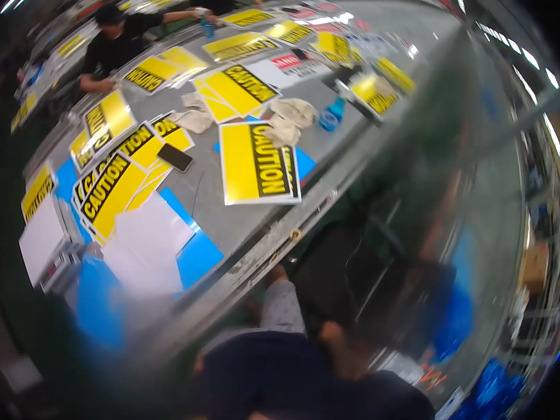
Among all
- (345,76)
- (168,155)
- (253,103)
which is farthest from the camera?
(345,76)

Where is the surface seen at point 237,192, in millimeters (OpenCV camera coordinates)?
(-155, -62, 771)

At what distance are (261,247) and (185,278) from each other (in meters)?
0.297

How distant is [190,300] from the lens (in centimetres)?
63.6

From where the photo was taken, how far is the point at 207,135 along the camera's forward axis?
82.0 centimetres

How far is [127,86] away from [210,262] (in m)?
1.014

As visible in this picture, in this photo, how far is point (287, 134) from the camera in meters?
0.821

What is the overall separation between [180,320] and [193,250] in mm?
253

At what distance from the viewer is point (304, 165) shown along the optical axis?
33.46 inches

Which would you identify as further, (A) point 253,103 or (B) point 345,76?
(B) point 345,76

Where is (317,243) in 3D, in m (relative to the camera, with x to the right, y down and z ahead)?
(0.198, 0.177, 1.111)

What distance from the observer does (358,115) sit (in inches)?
38.61

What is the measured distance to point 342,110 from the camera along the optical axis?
801mm

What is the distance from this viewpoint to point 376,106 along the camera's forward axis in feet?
3.308

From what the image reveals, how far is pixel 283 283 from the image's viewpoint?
0.801 metres

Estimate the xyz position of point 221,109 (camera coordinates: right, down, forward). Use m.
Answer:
(-0.248, -0.444, 0.843)

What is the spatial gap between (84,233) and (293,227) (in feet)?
2.918

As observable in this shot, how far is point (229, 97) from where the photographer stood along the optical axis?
862 mm

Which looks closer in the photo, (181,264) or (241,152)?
(181,264)

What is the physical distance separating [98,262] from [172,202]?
1.369 feet

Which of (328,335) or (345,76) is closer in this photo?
(328,335)

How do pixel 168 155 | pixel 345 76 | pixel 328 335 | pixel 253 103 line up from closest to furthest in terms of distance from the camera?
pixel 328 335 → pixel 168 155 → pixel 253 103 → pixel 345 76

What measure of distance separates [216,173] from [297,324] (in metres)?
0.607
